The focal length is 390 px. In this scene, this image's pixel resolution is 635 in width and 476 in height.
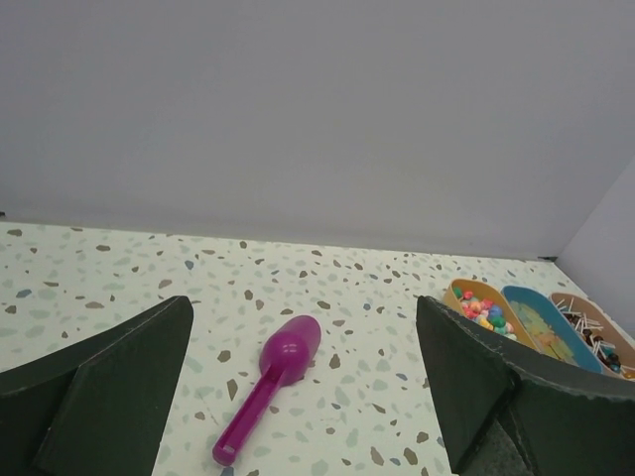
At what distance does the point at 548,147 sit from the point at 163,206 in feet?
2.330

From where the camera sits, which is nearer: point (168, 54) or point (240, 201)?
point (168, 54)

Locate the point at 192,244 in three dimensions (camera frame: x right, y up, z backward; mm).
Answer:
(-209, -5, -617)

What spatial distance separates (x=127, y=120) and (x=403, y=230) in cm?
51.8

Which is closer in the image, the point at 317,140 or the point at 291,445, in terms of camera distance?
the point at 291,445

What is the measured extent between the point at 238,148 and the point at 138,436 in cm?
53.6

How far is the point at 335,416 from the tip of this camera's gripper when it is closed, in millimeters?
339

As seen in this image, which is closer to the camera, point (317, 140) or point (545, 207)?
point (317, 140)

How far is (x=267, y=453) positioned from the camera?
38.4cm

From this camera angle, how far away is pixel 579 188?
32.47 inches

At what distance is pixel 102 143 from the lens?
1.787ft

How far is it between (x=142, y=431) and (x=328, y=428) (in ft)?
1.170

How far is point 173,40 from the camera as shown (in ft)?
1.600

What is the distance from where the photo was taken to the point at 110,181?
0.581m

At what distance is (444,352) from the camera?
0.115 m

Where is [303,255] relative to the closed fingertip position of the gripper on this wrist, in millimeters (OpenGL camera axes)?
(-28, 0, -521)

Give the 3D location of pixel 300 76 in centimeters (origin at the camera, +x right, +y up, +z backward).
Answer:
(-3.4, 23.5, -55.1)

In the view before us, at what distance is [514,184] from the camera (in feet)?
2.538

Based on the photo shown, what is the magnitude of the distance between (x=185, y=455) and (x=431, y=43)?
60.7 cm

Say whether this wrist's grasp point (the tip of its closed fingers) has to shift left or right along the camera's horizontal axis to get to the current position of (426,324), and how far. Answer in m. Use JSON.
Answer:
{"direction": "right", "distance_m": 0.044}

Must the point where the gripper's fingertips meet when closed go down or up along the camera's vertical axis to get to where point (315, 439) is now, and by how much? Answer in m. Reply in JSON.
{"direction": "down", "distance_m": 0.187}

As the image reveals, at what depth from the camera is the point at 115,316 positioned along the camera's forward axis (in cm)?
46.8

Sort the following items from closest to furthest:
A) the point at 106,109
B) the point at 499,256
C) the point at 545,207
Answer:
1. the point at 106,109
2. the point at 545,207
3. the point at 499,256

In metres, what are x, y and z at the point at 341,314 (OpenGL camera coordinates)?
(0.027, -0.110, -0.576)

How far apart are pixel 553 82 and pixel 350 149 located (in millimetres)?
366

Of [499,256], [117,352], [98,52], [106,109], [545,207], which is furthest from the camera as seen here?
[499,256]

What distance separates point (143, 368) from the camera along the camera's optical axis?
10.7 centimetres
